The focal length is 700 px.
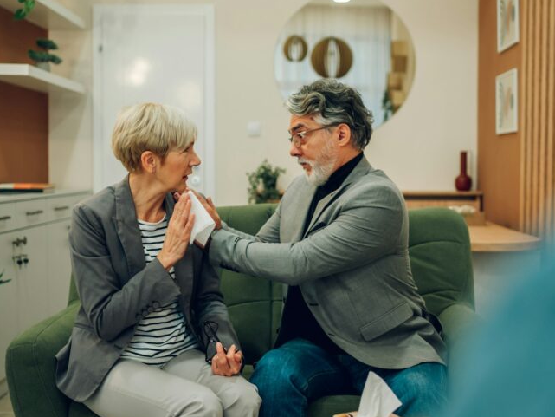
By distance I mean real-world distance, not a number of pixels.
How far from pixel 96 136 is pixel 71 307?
310cm

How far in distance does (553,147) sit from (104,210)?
252 cm

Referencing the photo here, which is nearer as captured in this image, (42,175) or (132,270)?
(132,270)

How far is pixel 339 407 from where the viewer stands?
6.87 ft

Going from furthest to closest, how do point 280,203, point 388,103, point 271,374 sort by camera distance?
1. point 388,103
2. point 280,203
3. point 271,374

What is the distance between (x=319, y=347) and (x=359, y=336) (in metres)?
0.17

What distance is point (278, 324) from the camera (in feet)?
8.47

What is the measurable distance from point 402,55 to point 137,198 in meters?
3.54

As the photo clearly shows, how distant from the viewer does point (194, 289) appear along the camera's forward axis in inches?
89.9

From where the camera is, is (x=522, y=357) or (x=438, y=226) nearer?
(x=522, y=357)

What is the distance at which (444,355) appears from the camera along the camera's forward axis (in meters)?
2.16

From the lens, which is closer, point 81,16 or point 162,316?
point 162,316

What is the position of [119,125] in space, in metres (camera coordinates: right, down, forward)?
(-0.49, -0.26, 2.17)

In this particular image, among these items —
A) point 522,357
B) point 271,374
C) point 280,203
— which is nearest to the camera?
point 522,357

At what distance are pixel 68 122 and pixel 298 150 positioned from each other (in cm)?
355

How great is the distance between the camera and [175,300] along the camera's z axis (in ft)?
6.86

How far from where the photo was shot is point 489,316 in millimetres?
265

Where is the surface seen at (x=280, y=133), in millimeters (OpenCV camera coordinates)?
(27, -570, 5262)

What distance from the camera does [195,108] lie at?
5.32 metres

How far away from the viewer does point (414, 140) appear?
17.2 feet

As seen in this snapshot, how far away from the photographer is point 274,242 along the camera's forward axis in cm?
249

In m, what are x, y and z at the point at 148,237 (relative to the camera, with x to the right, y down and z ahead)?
(-0.40, 0.09, 2.16)

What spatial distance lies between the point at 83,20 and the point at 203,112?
3.74 ft
